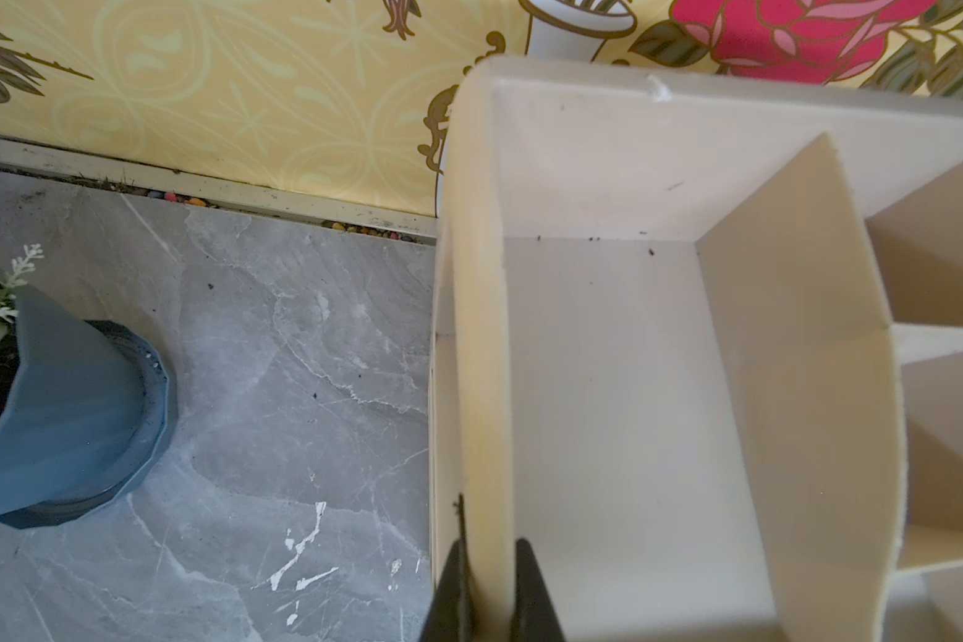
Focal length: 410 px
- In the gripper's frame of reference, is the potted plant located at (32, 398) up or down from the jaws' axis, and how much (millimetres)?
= down 31
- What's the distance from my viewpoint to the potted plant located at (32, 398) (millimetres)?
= 201
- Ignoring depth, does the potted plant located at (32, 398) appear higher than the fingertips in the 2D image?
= yes
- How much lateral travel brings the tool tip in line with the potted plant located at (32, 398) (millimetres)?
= left 219
